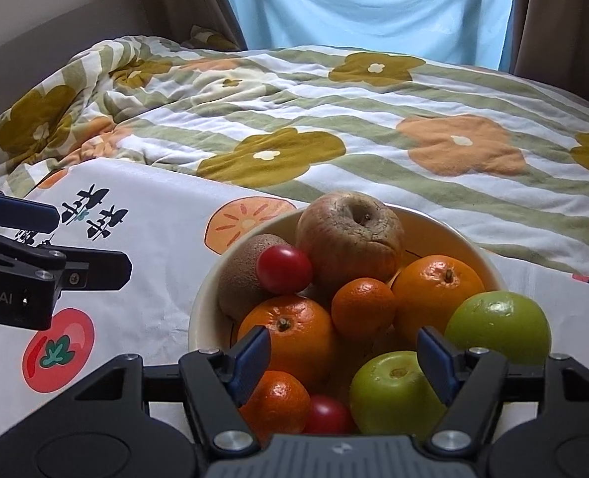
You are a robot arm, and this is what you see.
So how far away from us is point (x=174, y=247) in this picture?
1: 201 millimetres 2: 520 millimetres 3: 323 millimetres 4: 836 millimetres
3
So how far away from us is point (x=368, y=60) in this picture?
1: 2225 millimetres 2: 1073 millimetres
2
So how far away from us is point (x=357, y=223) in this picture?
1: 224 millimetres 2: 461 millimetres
1
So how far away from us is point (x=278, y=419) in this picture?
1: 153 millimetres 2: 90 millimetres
1
